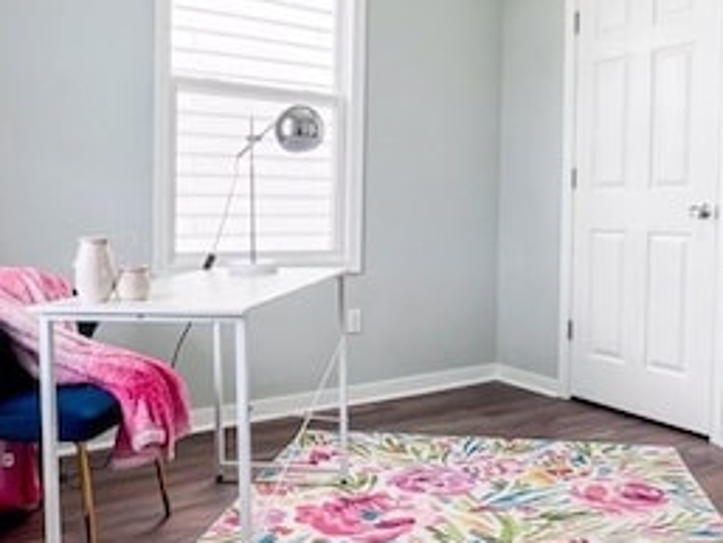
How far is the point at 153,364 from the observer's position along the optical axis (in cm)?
203

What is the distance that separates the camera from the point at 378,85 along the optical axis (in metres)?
3.70

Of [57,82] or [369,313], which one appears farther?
[369,313]

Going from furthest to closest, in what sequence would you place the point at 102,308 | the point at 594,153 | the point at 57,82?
1. the point at 594,153
2. the point at 57,82
3. the point at 102,308

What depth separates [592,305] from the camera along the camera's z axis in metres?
3.68

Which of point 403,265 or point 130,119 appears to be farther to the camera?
point 403,265

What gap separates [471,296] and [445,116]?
0.96m

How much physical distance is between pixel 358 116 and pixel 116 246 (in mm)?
1261

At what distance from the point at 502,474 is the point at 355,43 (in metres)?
2.03

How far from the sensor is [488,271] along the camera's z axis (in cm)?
420

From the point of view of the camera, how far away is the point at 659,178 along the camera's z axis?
3.31 m

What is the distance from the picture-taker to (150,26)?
309 centimetres

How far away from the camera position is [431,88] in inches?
153

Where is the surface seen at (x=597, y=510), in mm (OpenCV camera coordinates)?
(756, 747, 2442)

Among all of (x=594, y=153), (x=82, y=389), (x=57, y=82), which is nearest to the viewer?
(x=82, y=389)

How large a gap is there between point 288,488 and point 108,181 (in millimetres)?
1343

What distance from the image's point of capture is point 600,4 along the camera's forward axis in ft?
11.7

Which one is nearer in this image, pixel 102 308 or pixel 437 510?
pixel 102 308

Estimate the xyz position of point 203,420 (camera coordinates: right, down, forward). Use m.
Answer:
(-0.64, 0.62, 3.37)

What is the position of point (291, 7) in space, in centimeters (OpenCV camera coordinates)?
(-29, -118, 347)

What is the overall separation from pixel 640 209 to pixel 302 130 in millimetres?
1682

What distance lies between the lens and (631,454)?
2967 mm

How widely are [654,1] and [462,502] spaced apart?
228cm
